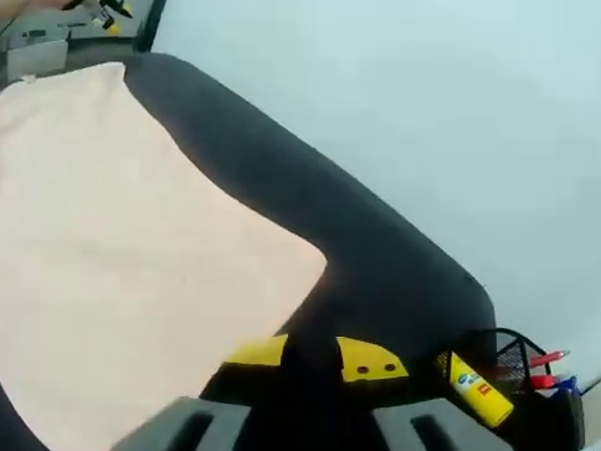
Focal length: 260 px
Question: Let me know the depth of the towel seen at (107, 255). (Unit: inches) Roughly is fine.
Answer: 7 in

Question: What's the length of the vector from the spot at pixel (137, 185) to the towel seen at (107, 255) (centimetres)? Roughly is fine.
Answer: 10 cm

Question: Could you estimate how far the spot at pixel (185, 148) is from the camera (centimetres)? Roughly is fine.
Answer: 33 cm

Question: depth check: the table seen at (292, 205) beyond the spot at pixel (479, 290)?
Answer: no

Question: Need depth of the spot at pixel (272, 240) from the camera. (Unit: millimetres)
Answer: 272 mm

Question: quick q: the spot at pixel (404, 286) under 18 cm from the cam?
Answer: no

